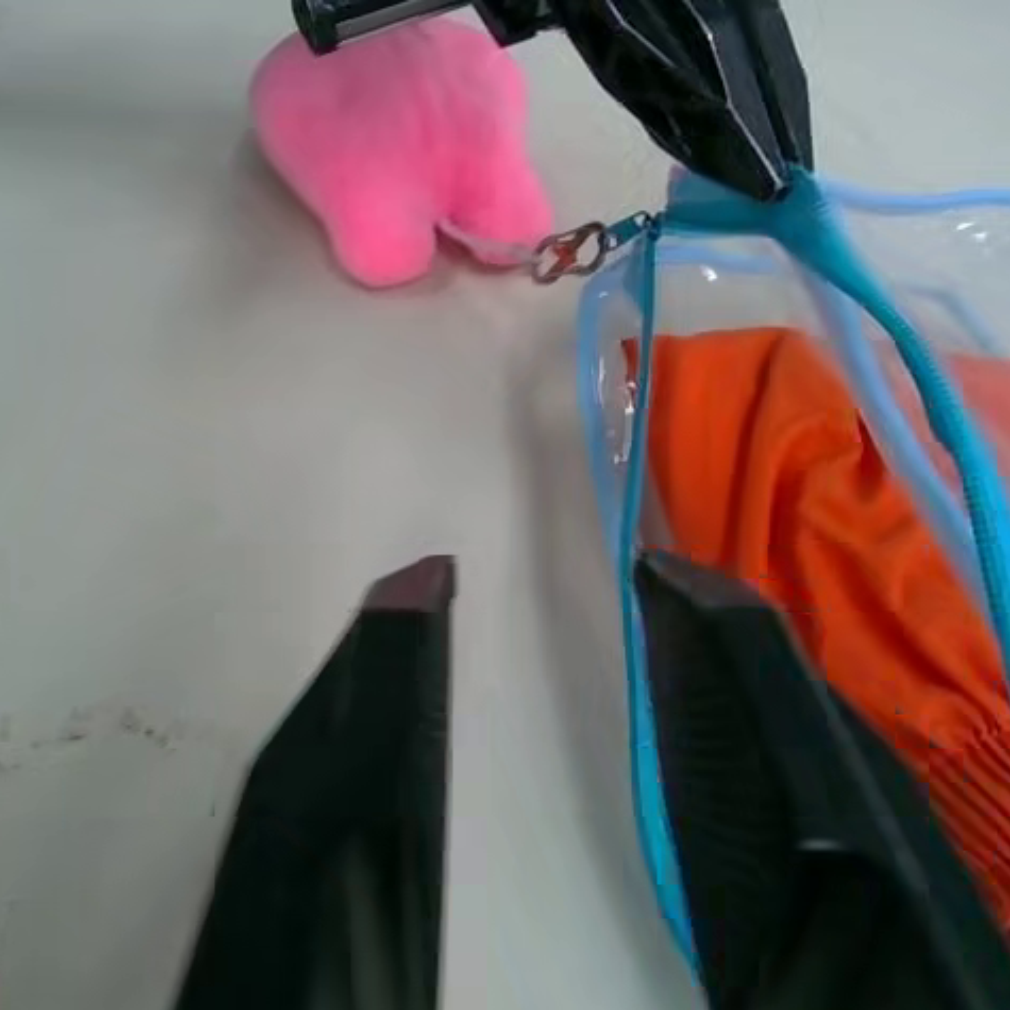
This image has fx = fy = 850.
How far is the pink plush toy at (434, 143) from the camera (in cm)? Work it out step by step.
Real span ≈ 7.7 cm
Opposite edges: (279, 174), (525, 126)
Span in the image = √((525 − 279)² + (174 − 126)²) = 251 px
Depth = focal length × real span ÷ span in the image = 850 × 7.7 ÷ 251 = 26.1 cm
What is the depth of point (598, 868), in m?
0.165
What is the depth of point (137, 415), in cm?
22.3
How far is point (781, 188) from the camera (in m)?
0.146
